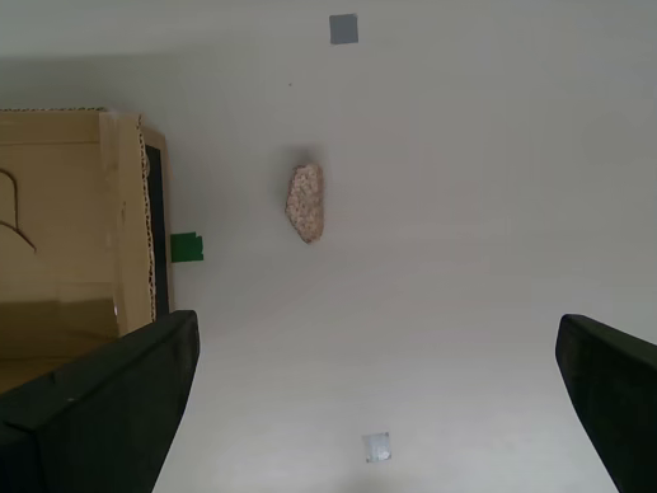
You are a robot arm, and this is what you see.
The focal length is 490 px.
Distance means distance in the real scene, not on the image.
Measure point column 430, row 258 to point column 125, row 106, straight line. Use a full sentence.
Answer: A string stretched from point column 430, row 258 to point column 125, row 106 would measure 12.1 inches.
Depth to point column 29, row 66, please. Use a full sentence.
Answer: The image puts point column 29, row 66 at a depth of 17.6 inches.
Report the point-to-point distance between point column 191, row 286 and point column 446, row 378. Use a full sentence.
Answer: The distance separating point column 191, row 286 and point column 446, row 378 is roughly 9.8 inches.
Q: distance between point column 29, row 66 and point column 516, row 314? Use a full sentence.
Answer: Measured point to point, point column 29, row 66 and point column 516, row 314 are 19.5 inches apart.
